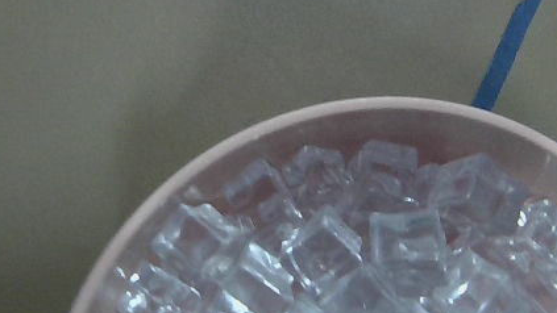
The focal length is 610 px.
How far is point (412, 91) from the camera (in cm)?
28.2
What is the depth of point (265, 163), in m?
0.228
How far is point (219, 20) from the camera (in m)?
0.274
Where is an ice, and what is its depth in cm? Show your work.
Pixel: (323, 251)
Edge pixels: (298, 276), (347, 229)
Apparent size = √((347 − 298)² + (276 − 229)²) = 68 px
True size ≈ 2.5 cm
Distance from the camera = focal length × true size / apparent size = 610 × 2.5 / 68 = 22.4 cm
